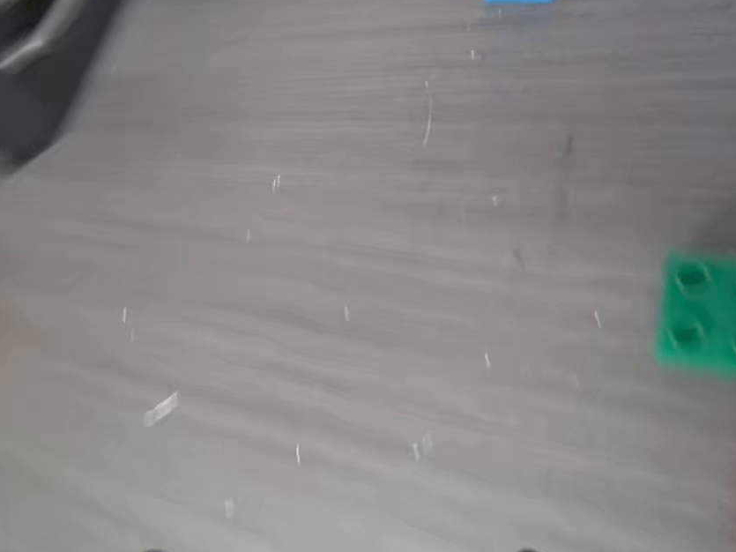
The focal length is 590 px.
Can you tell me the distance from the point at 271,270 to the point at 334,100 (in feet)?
0.291

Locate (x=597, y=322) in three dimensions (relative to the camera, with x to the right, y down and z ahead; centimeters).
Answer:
(8.8, 1.6, 23.3)

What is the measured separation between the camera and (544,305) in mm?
242

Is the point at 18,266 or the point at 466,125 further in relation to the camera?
the point at 18,266

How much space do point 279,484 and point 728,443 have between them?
18.0 centimetres

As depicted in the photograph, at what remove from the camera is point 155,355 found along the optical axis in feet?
1.052

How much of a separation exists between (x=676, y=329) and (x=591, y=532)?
80 millimetres

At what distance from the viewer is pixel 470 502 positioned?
0.787 ft

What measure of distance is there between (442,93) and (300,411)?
0.507ft

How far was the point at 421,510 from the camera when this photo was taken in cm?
24.7

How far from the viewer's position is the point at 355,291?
0.278 meters

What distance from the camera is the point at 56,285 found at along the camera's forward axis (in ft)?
1.198

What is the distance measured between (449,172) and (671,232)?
93 mm

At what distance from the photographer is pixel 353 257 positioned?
28.2cm

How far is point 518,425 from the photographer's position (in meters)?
0.238

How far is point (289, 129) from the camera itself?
0.313 m

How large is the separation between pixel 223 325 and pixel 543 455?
0.540ft

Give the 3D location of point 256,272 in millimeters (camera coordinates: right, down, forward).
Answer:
(-58, -3, 304)

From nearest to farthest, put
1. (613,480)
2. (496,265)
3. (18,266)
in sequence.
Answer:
1. (613,480)
2. (496,265)
3. (18,266)

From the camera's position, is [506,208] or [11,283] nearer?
[506,208]

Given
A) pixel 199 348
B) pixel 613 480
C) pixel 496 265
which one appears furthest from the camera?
pixel 199 348

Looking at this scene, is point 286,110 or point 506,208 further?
point 286,110

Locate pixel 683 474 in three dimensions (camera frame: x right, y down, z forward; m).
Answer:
(0.108, 0.063, 0.212)
